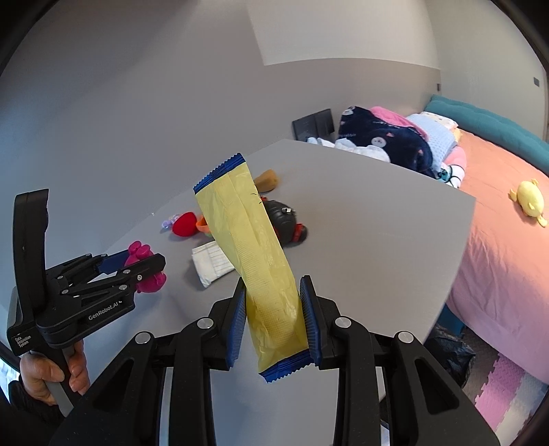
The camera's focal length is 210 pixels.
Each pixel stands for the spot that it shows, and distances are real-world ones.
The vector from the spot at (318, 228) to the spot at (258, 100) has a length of 38.1 cm.
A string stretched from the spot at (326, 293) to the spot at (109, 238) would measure 45.5 cm.
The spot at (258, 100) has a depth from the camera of 44.7 cm.
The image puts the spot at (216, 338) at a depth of 7.1 cm.
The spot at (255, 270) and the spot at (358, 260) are 14.9 cm apart.
